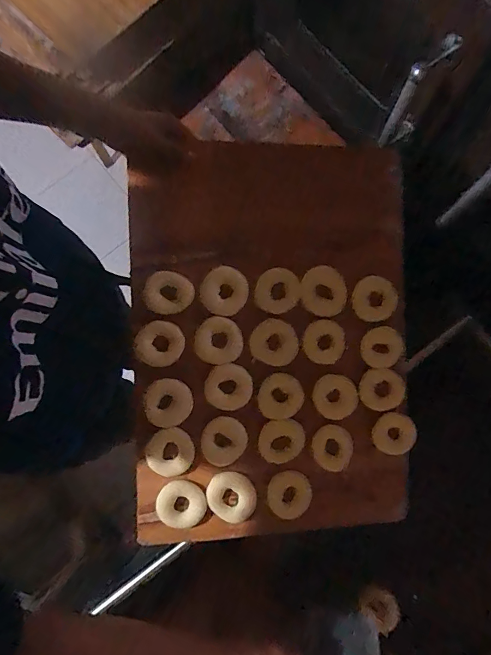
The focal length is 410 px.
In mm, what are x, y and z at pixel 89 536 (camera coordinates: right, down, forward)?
(-489, 656, 1275)

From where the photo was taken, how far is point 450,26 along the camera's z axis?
0.614m

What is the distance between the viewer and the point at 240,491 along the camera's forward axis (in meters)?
0.622

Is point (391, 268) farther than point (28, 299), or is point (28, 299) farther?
point (391, 268)

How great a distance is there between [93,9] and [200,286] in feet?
2.129

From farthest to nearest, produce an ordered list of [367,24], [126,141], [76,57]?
[76,57] > [367,24] > [126,141]

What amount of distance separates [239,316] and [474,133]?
0.552m

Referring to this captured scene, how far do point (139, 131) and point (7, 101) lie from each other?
0.591 ft

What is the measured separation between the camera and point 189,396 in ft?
1.993

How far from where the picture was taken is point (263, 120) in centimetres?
106.7

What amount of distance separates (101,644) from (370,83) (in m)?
1.006

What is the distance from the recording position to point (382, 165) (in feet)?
2.205

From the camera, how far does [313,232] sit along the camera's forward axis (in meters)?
0.660

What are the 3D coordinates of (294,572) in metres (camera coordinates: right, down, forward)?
(0.085, 0.428, 0.708)

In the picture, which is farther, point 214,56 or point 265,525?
point 214,56

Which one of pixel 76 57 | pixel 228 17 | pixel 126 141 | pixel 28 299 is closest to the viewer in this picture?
pixel 28 299

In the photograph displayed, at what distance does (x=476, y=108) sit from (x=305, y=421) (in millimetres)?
605

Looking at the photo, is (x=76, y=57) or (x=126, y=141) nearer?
(x=126, y=141)

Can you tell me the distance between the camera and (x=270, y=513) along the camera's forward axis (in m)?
0.625

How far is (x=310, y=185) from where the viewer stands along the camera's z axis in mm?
668

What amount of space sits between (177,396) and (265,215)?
0.315 meters

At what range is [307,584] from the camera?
0.684m

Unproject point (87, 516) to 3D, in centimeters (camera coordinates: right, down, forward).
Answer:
(-51.5, 61.4, 132.2)
